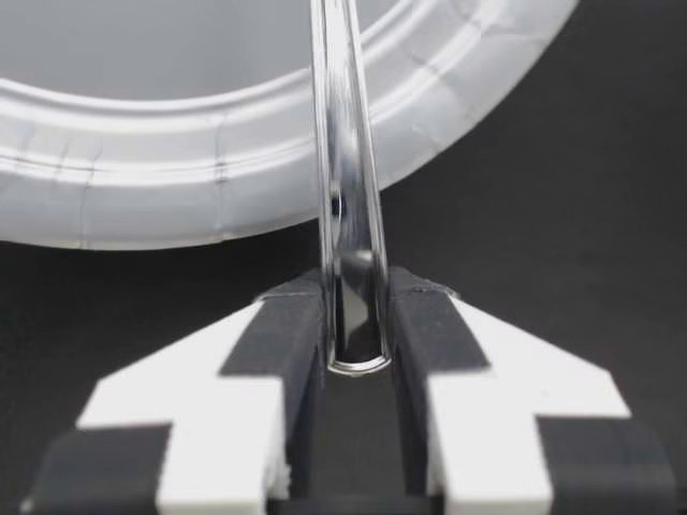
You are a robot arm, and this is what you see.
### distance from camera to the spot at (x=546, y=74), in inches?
7.9

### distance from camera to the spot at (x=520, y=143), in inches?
8.0

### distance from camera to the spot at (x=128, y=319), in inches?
7.4

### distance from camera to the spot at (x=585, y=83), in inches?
8.1

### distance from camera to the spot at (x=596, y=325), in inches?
8.8

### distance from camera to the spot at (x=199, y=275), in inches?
7.5

